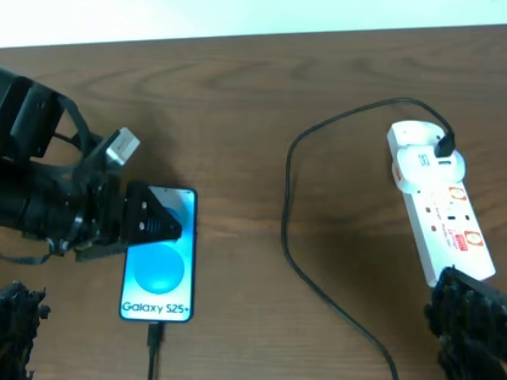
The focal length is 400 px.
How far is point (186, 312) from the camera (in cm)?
42.0
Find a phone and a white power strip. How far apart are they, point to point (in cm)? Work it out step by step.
Phone: at (156, 299), depth: about 42.8 cm
White power strip: at (441, 215), depth: about 43.2 cm
Gap in the image plane: about 32.4 cm
Depth gap = 43.2 - 42.8 = 0.4 cm
Total distance = sqrt(gap in the image plane^2 + depth gap^2) = sqrt(32.4^2 + 0.4^2) = 32.4 cm
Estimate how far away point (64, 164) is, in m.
0.546
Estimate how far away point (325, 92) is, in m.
0.573
